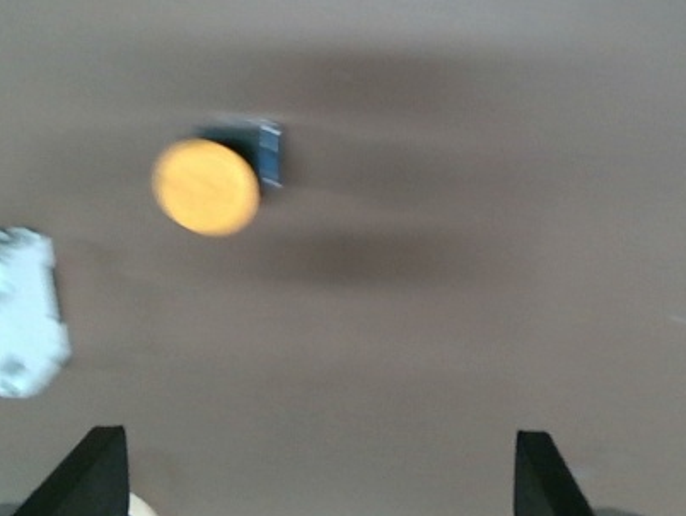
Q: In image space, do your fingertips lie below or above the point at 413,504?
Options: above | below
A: above
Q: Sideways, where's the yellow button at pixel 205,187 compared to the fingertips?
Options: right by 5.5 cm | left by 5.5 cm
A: left by 5.5 cm
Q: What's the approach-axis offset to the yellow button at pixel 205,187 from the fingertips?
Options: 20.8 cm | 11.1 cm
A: 11.1 cm
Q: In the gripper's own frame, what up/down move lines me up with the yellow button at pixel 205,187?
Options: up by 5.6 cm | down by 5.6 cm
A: up by 5.6 cm
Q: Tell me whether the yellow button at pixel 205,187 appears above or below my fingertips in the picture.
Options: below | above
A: above
